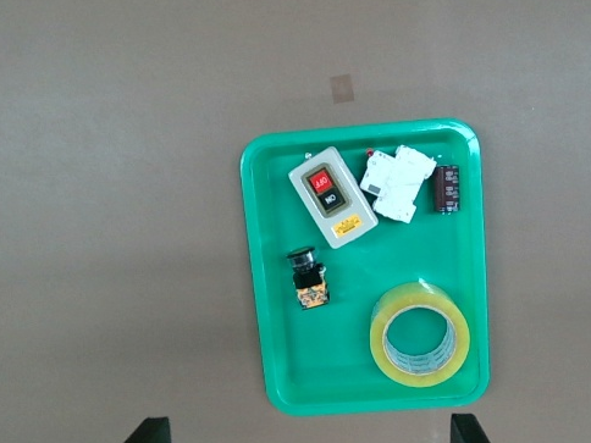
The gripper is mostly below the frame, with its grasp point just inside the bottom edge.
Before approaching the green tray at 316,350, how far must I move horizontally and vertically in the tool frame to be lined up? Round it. left: 2 centimeters, down: 10 centimeters
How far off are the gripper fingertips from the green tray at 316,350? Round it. 42 centimeters
